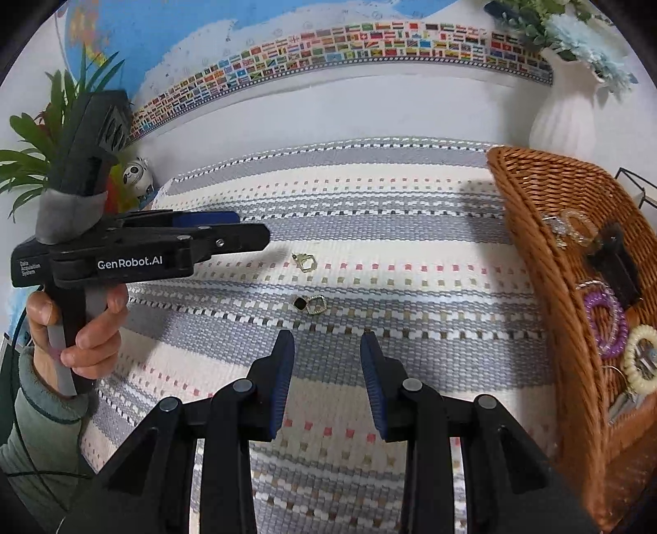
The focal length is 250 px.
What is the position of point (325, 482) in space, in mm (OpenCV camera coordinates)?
(-1, 121, 109)

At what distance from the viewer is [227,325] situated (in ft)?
0.628

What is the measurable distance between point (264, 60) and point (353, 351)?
362 millimetres

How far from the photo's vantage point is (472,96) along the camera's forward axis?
0.747ft

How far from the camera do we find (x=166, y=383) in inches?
6.55

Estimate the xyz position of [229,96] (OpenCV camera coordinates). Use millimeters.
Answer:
(-148, -266, 292)

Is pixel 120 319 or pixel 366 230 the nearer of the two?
pixel 120 319

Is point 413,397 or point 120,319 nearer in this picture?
point 413,397

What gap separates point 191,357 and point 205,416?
142 mm

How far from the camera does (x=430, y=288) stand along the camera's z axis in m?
0.174

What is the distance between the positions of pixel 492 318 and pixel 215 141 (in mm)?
453

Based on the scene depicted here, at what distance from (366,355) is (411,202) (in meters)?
0.179

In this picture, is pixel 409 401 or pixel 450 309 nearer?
pixel 409 401

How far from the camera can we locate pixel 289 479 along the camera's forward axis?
11.2 centimetres

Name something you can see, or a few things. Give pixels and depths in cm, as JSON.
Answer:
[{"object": "black earring", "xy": [308, 305], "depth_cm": 18.6}]

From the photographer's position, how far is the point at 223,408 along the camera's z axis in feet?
0.201

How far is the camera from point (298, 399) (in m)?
0.145

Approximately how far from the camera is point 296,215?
0.259m
